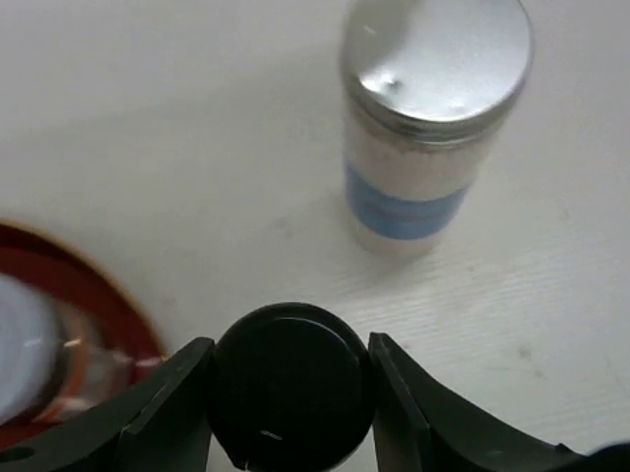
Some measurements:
Between the spot at pixel [314, 119] and the spot at pixel [365, 52], the greater distance from the camera belongs to the spot at pixel [314, 119].
The camera sees the spot at pixel [108, 469] at a depth of 2.7 inches.
From where the picture was taken, the spot at pixel [331, 142] is about 12.6 inches away.
